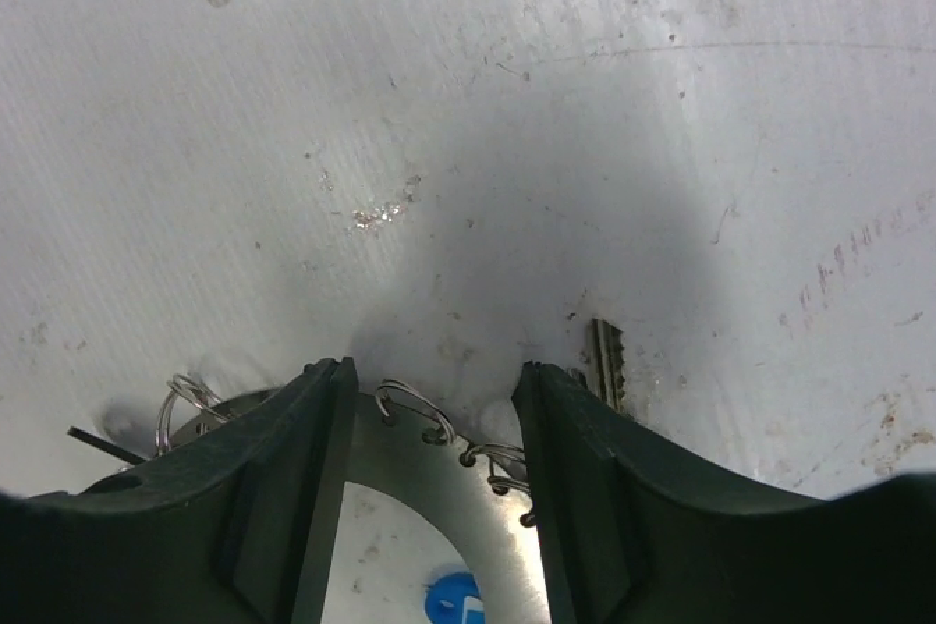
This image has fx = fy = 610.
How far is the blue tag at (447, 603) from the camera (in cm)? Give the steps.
Actual size ~ 1.7 cm
Edges: (425, 603), (482, 603)
Size in pixels = 482 - 425 = 57 px
Distance from the camera = focal length * actual size / size in pixels = 610 * 1.7 / 57 = 18.2 cm
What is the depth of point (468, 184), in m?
0.139
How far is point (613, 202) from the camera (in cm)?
13.5
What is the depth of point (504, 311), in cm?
14.7
